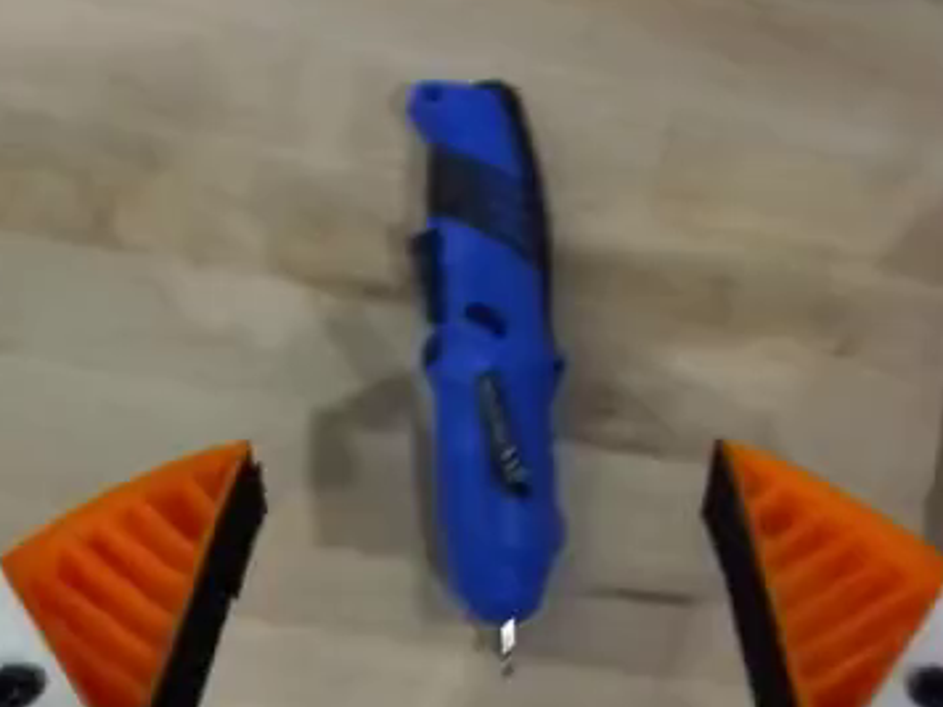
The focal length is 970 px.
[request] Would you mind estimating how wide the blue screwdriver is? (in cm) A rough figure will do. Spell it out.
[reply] Five centimetres.
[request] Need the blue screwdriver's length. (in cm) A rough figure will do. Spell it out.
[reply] Twenty-two centimetres.
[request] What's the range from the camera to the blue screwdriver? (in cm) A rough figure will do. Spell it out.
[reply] Thirty-six centimetres.
